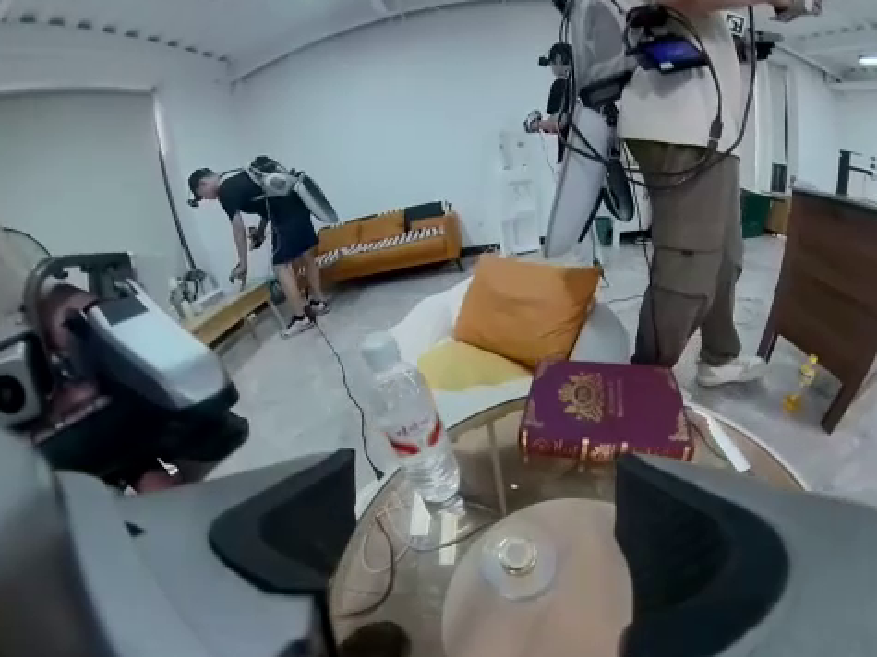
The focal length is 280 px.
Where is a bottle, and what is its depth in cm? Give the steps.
Position in the image: (408, 418)
Endpoints: (380, 429), (435, 408)
Size in the image = sqrt((435 - 380)^2 + (429 - 408)^2) = 59 px
True size ≈ 5.7 cm
Depth = focal length * true size / size in the image = 280 * 5.7 / 59 = 27.1 cm
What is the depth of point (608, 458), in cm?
32.0
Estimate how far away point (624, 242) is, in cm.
283.6
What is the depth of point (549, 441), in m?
0.342
